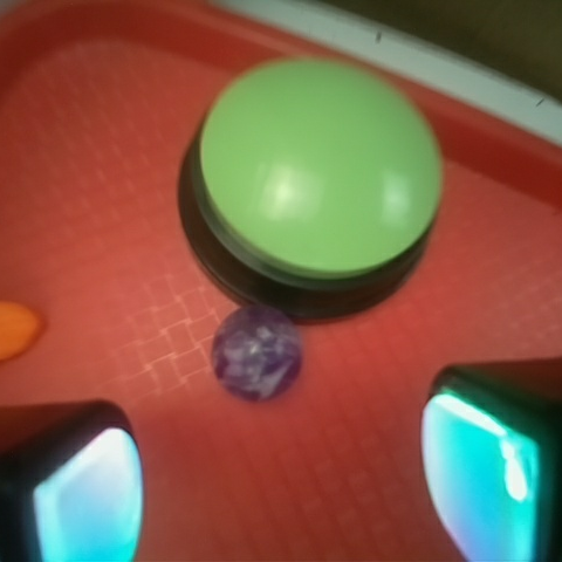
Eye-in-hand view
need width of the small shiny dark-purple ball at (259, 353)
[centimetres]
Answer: Approximately 2.5 centimetres.
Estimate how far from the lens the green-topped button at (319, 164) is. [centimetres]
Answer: Approximately 10.4 centimetres.
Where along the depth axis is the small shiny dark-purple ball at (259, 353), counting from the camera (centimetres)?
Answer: Approximately 10.0 centimetres.
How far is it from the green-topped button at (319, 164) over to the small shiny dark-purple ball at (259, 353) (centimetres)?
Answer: Approximately 5.3 centimetres.
